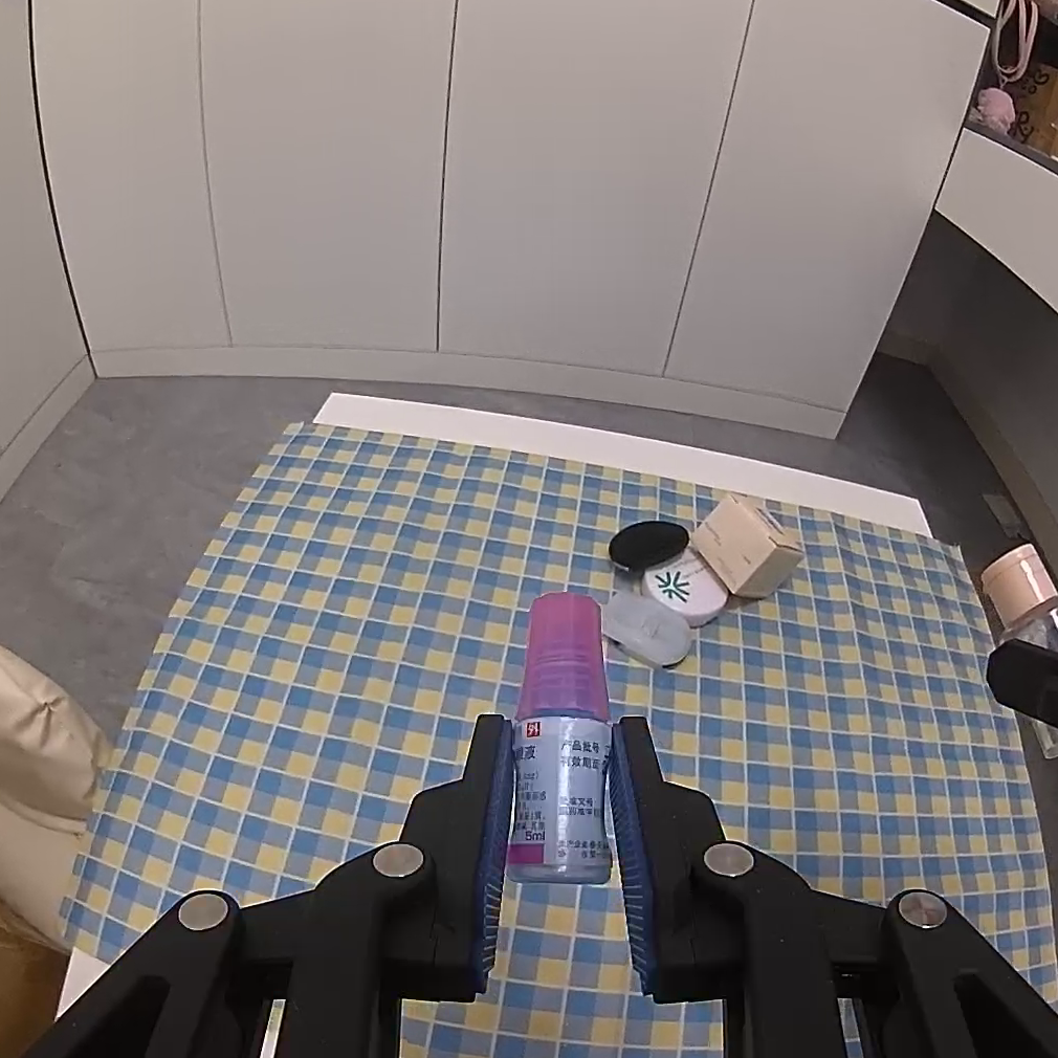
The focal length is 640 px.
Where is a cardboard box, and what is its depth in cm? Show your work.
Pixel: (742, 542)
Edge pixels: (719, 576), (772, 517)
Size in the image = √((772 - 719)² + (576 - 517)²) = 79 px
Real size ≈ 5.1 cm
Depth = focal length · real size / size in the image = 640 · 5.1 / 79 = 41.3 cm
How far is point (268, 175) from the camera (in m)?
0.935
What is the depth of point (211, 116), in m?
0.824
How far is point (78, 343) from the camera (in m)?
1.148
